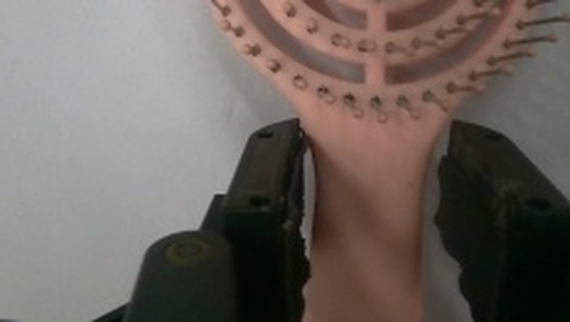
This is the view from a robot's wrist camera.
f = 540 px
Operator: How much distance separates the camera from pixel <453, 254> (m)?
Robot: approximately 0.088 metres
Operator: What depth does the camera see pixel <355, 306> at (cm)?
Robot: approximately 9.5 centimetres
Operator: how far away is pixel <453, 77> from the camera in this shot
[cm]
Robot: approximately 8.7 centimetres
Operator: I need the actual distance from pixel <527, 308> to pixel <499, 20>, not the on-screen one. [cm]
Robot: approximately 4.6 centimetres
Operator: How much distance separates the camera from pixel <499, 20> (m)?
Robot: approximately 0.085 metres
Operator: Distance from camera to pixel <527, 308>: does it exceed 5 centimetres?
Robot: yep
